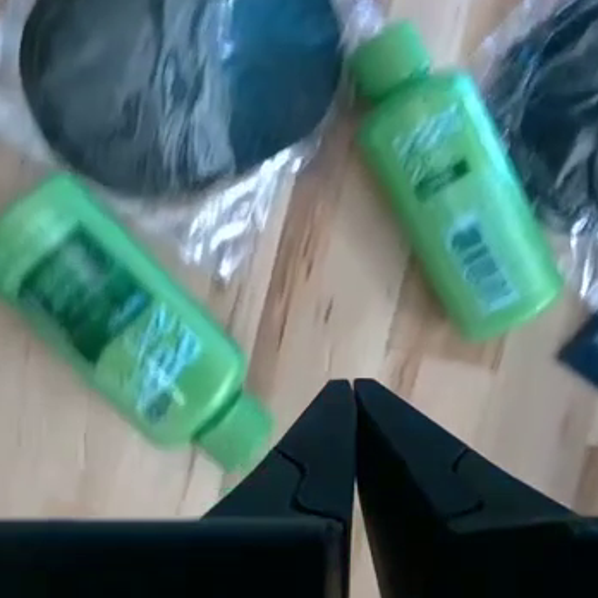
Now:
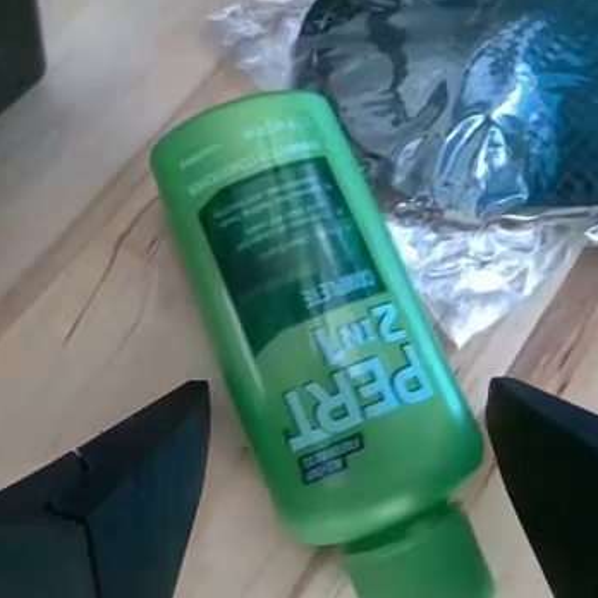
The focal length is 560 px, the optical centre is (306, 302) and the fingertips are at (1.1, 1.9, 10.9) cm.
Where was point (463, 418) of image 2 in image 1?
[229, 347]
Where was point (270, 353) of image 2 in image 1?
[102, 364]
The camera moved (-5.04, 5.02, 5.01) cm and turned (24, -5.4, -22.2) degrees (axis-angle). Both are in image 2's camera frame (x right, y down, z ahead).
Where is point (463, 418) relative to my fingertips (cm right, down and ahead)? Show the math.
Match in image 1: (229, 347)
Lens distortion: small
Without the rotation = (229, 347) rotated by (-24, 5.4, 22.2) degrees = (214, 571)
Shift in x = 214 − 463 = -249 px
Pixels from centre = 214 − 306 = -92 px
Depth = (focal length × move right − pixels from centre × move ahead) ÷ shift = (560 × (-5.04) − (-92) × 5.01) ÷ (-249) = (-2822.4 − (-460.92)) ÷ (-249) = -2361.48 ÷ (-249) = 9.5 cm
Right of the camera = (x − centre x) × depth ÷ focal length = (463 − 306) × 9.5 ÷ 560 = 2.7 cm
Down from the camera = (y − centre y) × depth ÷ focal length = (418 − 302) × 9.5 ÷ 560 = 2.0 cm
Offset = (right, down, depth) − fingertips = (2.7, 2.0, 9.5) − (1.1, 1.9, 10.9) = (1.6, 0.1, -1.4) cm
Between the fingers? yes
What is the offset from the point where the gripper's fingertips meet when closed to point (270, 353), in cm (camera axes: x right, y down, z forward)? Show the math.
Match in image 1: (102, 364)
Lens distortion: small
Without the rotation = (102, 364) rotated by (-24, 5.4, 22.2) degrees = (84, 531)
Shift in x = 84 − 270 = -186 px
Pixels from centre = 84 − 306 = -222 px
Depth = (focal length × move right − pixels from centre × move ahead) ÷ shift = (560 × (-5.04) − (-222) × 5.01) ÷ (-186) = (-2822.4 − (-1112.22)) ÷ (-186) = -1710.18 ÷ (-186) = 9.2 cm
Right of the camera = (x − centre x) × depth ÷ focal length = (270 − 306) × 9.2 ÷ 560 = -0.6 cm
Down from the camera = (y − centre y) × depth ÷ focal length = (353 − 302) × 9.2 ÷ 560 = 0.8 cm
Offset = (right, down, depth) − fingertips = (-0.6, 0.8, 9.2) − (1.1, 1.9, 10.9) = (-1.7, -1.1, -1.7) cm
Between the fingers? maybe
